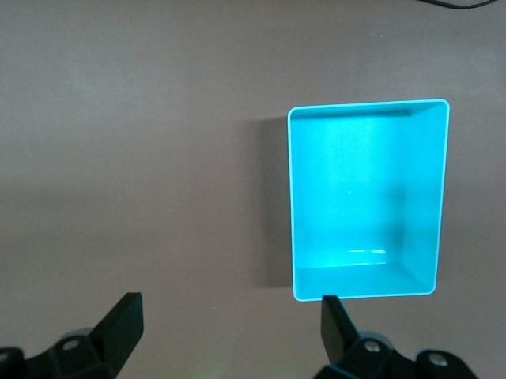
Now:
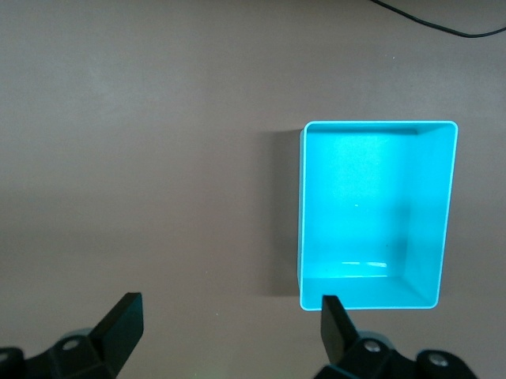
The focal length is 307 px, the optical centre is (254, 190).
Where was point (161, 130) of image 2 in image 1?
[145, 124]
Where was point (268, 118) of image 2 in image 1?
[253, 107]
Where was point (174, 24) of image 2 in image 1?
[150, 13]
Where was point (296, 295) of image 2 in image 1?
[291, 286]
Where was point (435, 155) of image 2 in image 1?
[427, 136]
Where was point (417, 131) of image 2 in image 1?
[409, 112]
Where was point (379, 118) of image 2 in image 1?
[369, 100]
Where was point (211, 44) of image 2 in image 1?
[190, 32]
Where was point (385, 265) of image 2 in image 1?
[382, 252]
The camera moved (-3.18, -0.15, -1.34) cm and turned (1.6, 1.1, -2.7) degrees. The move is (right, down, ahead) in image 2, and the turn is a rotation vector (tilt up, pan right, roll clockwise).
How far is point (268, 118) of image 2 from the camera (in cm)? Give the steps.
Same point in image 1: (253, 107)
Lens distortion: small
Corrected for the turn = (253, 107) rotated by (-1.6, -1.1, 2.7) degrees = (251, 116)
Shift in x = 251 − 268 = -17 px
Pixels from centre = 251 − 254 = -3 px
Depth = (focal length × move right − pixels from centre × move ahead) ÷ shift = (307 × (-3.18) − (-3) × (-1.34)) ÷ (-17) = (-976.26 − 4.02) ÷ (-17) = -980.28 ÷ (-17) = 57.7 cm
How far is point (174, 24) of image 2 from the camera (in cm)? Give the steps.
Same point in image 1: (150, 13)
Lens distortion: small
Corrected for the turn = (150, 13) rotated by (-1.6, -1.1, 2.7) degrees = (153, 18)
Shift in x = 153 − 174 = -21 px
Pixels from centre = 153 − 254 = -101 px
Depth = (focal length × move right − pixels from centre × move ahead) ÷ shift = (307 × (-3.18) − (-101) × (-1.34)) ÷ (-21) = (-976.26 − 135.34) ÷ (-21) = -1111.6 ÷ (-21) = 52.9 cm
